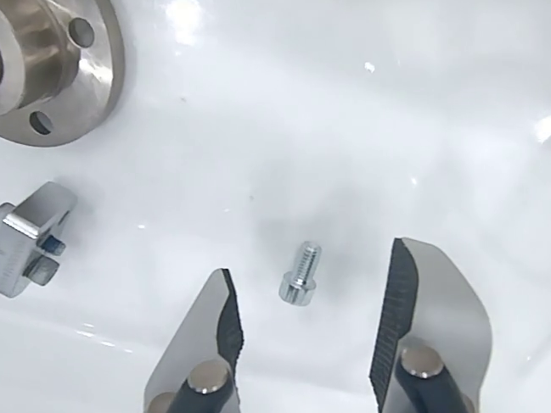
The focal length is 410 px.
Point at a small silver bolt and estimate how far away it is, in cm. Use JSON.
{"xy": [300, 274], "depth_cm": 15.2}
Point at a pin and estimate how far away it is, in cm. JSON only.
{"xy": [11, 238], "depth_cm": 12.4}
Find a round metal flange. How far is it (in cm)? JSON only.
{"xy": [14, 53], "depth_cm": 9.3}
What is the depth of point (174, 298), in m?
0.172
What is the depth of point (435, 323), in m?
0.095
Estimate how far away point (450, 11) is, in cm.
10.8
